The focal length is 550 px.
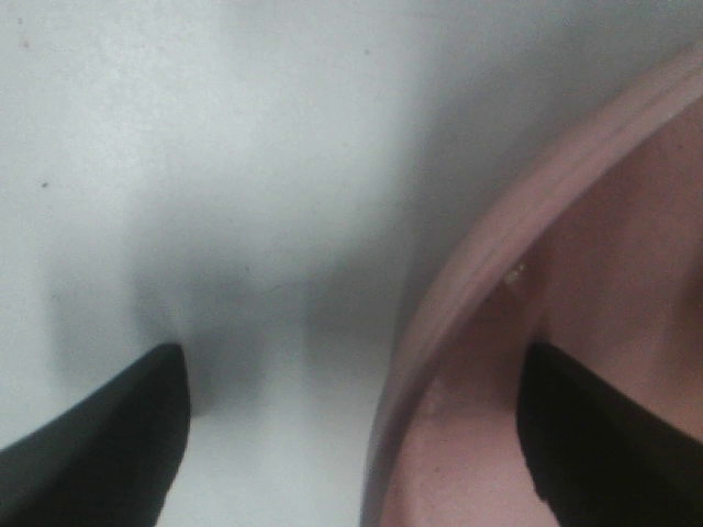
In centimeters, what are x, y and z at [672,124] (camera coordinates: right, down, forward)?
(5.7, -2.1, 9.9)

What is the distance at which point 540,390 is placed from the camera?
0.353ft

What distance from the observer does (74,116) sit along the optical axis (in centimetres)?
9.8

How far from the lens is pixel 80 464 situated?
74 mm

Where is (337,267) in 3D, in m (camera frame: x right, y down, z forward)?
(-0.003, 0.005, 0.113)

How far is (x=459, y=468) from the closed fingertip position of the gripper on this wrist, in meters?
0.030

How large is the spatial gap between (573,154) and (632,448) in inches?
1.97

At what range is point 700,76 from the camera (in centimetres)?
10.2

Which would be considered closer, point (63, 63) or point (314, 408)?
point (63, 63)

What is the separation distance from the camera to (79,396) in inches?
4.61

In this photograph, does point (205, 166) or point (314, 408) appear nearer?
point (205, 166)

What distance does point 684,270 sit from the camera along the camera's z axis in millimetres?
110

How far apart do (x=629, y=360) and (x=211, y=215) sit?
0.093m

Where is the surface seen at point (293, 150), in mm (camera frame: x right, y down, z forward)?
(-11, -17, 104)

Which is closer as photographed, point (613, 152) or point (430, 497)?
point (613, 152)

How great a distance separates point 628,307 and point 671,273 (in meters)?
0.010

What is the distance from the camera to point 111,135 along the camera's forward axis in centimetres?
10.0

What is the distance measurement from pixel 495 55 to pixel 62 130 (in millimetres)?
80

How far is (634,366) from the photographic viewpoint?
119 mm

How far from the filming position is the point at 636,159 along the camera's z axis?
0.101 m

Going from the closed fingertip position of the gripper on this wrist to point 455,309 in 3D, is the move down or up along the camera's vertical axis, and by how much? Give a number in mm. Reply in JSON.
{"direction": "up", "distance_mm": 18}

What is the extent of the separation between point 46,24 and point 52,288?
0.049 m

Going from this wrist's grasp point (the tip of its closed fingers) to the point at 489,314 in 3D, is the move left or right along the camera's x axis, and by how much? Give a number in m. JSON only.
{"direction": "right", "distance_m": 0.028}

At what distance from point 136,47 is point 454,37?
56 mm

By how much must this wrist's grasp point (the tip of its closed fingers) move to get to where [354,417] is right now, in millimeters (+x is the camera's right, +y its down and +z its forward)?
(0, 9, 6)
